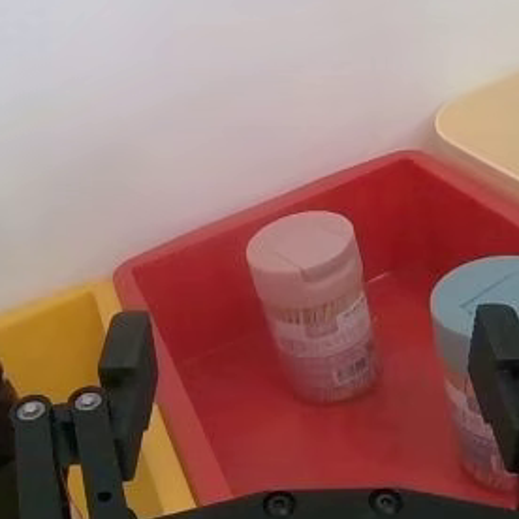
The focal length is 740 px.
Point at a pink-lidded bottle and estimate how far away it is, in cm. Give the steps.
Location: (303, 258)
Edge pixels: (293, 214), (339, 398)
Apparent size = sqrt((339 - 293)**2 + (398 - 214)**2) = 190 px
True size ~ 9.3 cm
Distance from the camera = focal length * true size / apparent size = 740 * 9.3 / 190 = 36.2 cm
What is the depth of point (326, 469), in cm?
34.0
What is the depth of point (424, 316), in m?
0.417
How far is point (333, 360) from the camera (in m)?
0.352
